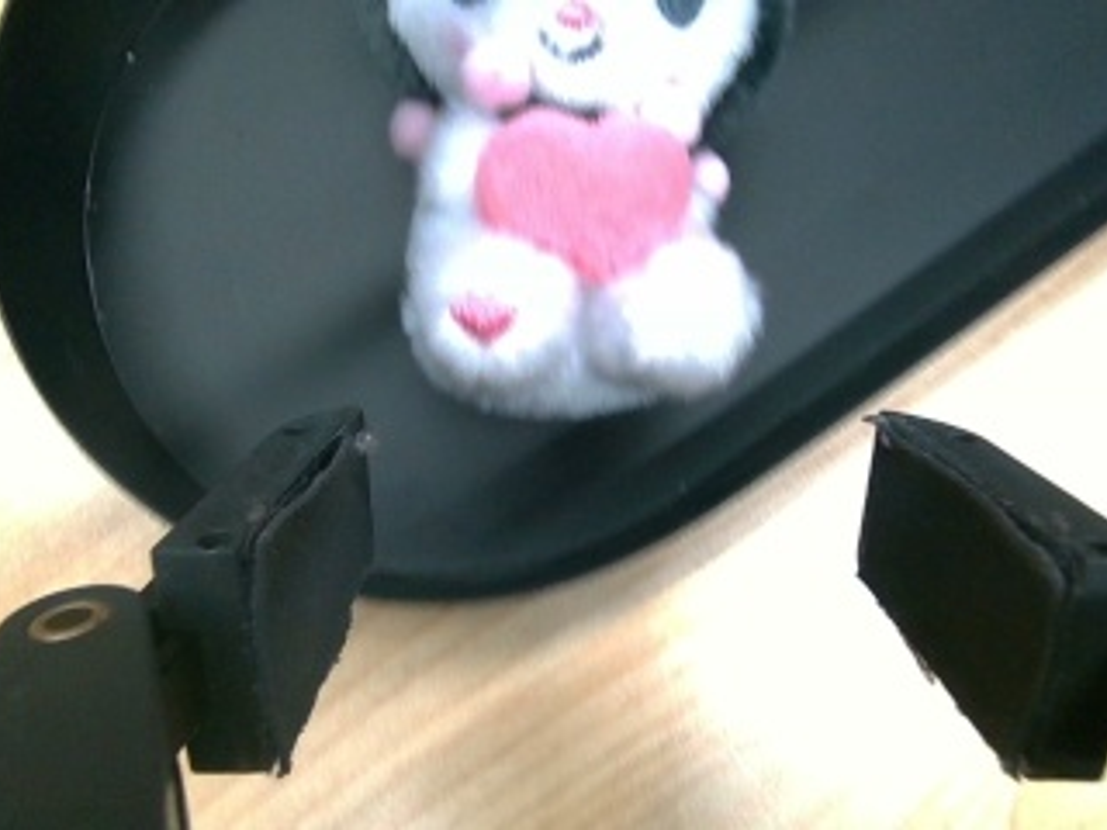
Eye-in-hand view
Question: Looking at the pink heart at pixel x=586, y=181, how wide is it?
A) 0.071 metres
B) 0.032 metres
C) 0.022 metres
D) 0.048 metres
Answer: C

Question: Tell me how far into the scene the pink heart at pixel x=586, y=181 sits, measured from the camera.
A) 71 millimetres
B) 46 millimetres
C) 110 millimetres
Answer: C

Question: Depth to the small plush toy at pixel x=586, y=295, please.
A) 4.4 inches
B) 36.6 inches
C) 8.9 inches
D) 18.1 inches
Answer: A

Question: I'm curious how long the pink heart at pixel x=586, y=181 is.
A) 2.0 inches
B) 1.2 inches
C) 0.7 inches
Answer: B

